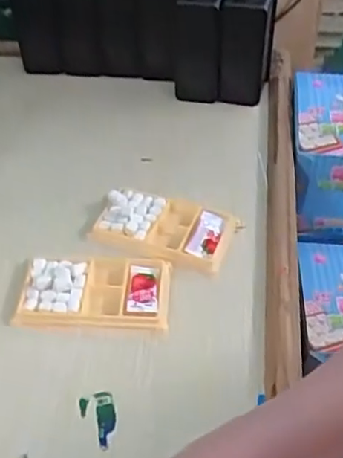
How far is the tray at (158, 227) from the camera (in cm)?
58.5
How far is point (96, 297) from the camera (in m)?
0.523
